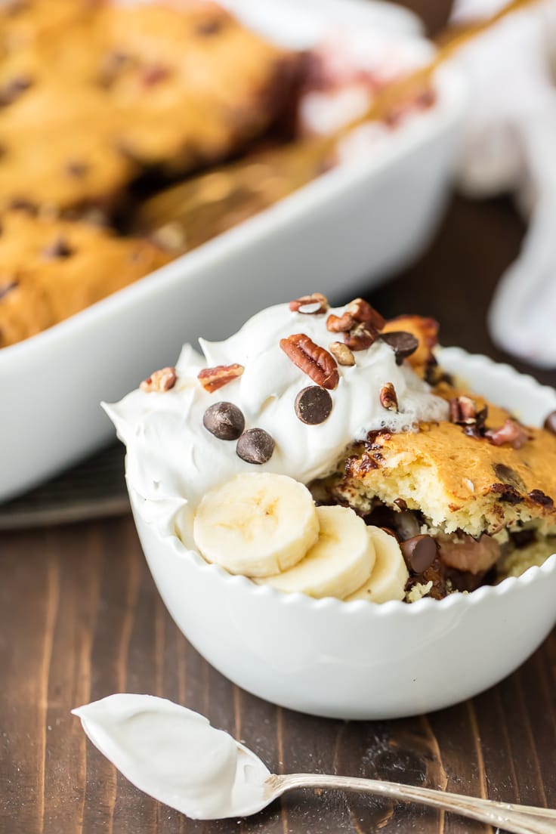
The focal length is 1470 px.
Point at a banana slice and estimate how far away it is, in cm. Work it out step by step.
Location: (257, 523)
Endpoints: (193, 532), (316, 515)
Span in pixels = sqrt((316 - 193)^2 + (532 - 515)^2) = 124 px
True span: about 3.1 cm
Distance from the camera = focal length * true span / span in pixels = 1470 * 3.1 / 124 = 36.8 cm
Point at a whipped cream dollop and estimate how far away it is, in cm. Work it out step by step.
Location: (264, 406)
Endpoints: (127, 456), (409, 369)
Span in pixels = sqrt((409 - 127)^2 + (456 - 369)^2) = 295 px
True span: about 7.7 cm
Distance from the camera = focal length * true span / span in pixels = 1470 * 7.7 / 295 = 38.4 cm
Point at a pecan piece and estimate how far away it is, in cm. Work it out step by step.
Location: (312, 359)
Endpoints: (288, 337), (337, 384)
Span in pixels = sqrt((337 - 288)^2 + (384 - 337)^2) = 68 px
True span: about 1.8 cm
Distance from the camera = focal length * true span / span in pixels = 1470 * 1.8 / 68 = 38.9 cm
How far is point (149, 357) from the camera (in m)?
0.469
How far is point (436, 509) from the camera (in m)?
0.376
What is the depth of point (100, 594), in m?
0.439
